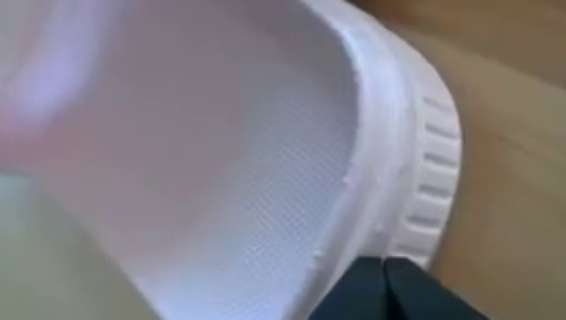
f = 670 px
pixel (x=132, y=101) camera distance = 19.7 centimeters.
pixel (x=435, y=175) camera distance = 12.3 centimeters.
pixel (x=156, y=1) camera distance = 19.4 centimeters.
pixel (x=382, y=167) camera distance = 11.9 centimeters.
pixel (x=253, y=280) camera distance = 15.3 centimeters.
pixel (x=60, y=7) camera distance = 21.9 centimeters.
